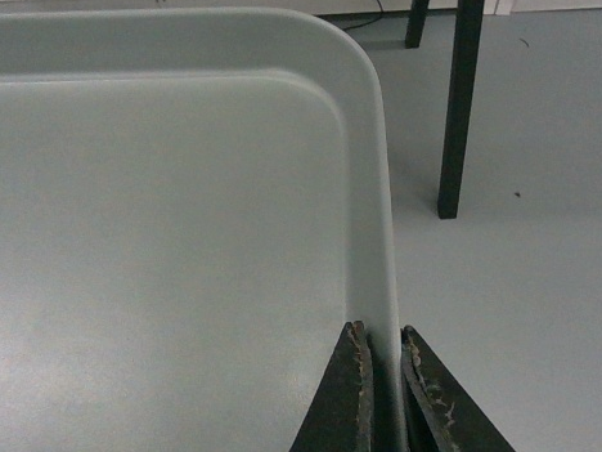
What is the depth value of the spot at <45, 316>, in centimeters? Answer in JSON. -> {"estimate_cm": 11.2}
As seen in the photo, which lies farther from the camera: the spot at <155, 17> or the spot at <106, 229>? Answer in JSON. -> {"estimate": "spot at <155, 17>"}
the depth at the spot at <115, 134>, in centimeters? Answer in JSON. -> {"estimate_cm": 13.8}
Estimate the camera's range to the spot at <71, 354>. (Unit: centimeters) Answer in JSON. -> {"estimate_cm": 10.7}
Depth reading at the spot at <14, 321>, in centimeters? Answer in JSON. -> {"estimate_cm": 11.4}
Give me the depth of the spot at <251, 218>. (Unit: centimeters) Answer in JSON. -> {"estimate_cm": 12.1}
How far off is the spot at <45, 316> from the spot at <14, 321>, in centimeters? Answer in JSON. -> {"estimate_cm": 0.7}
